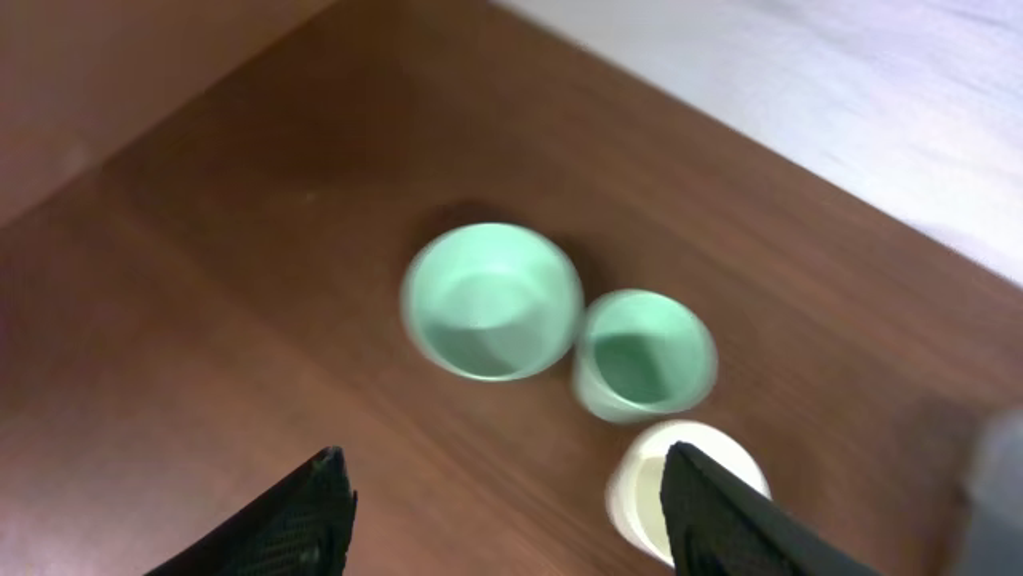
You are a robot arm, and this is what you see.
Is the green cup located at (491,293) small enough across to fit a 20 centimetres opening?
yep
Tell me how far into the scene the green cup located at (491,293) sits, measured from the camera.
415 millimetres
